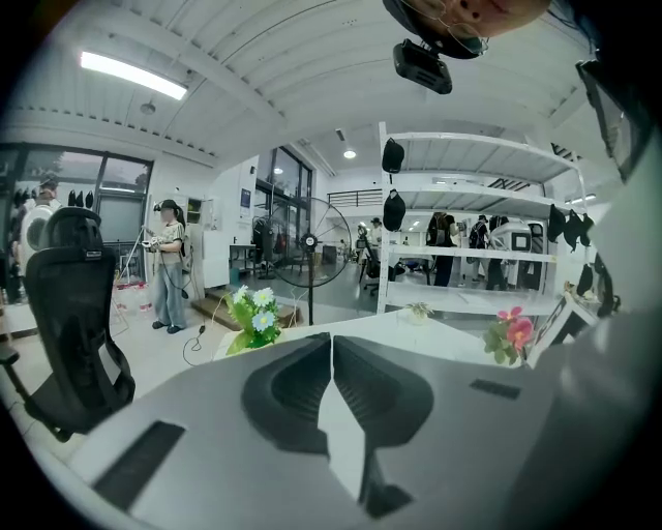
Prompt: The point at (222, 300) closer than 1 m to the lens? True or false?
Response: False.

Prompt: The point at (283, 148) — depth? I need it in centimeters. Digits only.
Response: 497.9

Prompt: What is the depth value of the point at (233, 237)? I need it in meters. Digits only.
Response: 3.211

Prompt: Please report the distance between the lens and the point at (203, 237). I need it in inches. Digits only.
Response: 88.4

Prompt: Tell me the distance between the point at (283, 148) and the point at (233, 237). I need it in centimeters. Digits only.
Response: 413.3

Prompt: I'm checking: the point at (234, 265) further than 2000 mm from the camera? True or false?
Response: True.

